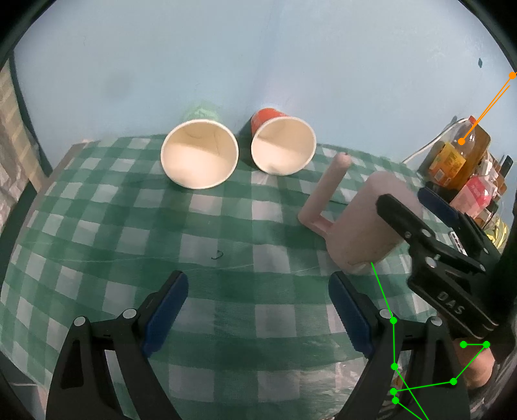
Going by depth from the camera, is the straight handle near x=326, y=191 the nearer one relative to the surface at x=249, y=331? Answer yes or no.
No
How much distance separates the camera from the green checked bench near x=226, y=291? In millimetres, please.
161 millimetres or so.
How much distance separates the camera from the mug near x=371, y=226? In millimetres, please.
Approximately 150 millimetres.
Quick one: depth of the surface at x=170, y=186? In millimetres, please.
It's roughly 224 millimetres from the lens.
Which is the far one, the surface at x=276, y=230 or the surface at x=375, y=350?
The surface at x=276, y=230 is deeper.
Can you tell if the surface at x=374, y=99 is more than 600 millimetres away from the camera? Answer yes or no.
No
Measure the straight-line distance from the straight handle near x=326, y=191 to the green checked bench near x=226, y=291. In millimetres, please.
Straight line: 133 millimetres.
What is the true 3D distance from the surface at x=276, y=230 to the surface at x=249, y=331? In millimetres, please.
It's about 109 millimetres.
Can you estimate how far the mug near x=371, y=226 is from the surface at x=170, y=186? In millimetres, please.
Estimated: 222 millimetres.
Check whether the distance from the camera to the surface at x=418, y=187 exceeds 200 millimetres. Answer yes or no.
Yes
